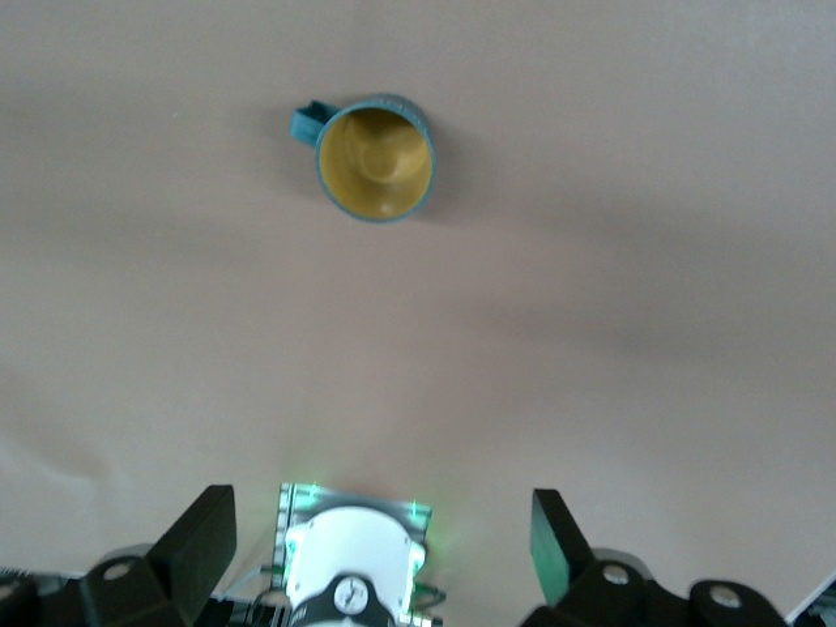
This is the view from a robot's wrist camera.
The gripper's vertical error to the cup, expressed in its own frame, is 173 mm up.
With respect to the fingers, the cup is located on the left.
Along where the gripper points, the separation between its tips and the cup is 288 mm.
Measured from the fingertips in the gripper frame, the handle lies 65 mm left, 172 mm up and 205 mm forward.
